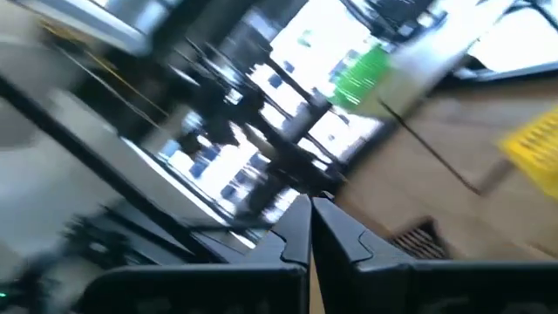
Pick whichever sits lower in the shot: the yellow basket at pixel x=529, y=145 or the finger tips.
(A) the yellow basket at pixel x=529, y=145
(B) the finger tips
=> (B)
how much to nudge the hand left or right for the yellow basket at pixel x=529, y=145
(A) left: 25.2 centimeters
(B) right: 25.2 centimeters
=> (B)
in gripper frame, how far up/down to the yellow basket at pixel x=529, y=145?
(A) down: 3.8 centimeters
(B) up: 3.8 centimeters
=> (A)
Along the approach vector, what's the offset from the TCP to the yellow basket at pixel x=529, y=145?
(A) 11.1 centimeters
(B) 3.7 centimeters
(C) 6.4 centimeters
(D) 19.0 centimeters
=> (D)
